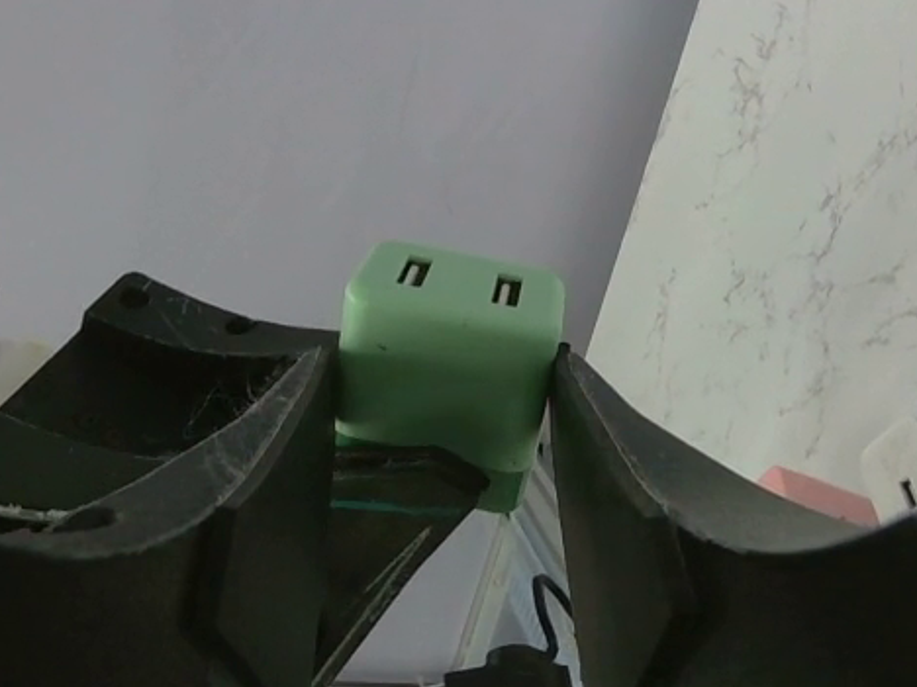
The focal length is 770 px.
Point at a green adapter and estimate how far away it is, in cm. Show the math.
Location: (449, 337)
Opposite edges: (339, 352), (545, 396)
Size in the image = √((545 − 339)² + (396 − 352)²) = 211 px
Real size ≈ 3.9 cm
Distance from the camera = focal length × real size / size in the image = 770 × 3.9 / 211 = 14.2 cm
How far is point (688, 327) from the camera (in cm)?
55.9
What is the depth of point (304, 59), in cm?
62.0
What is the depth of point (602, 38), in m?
0.678
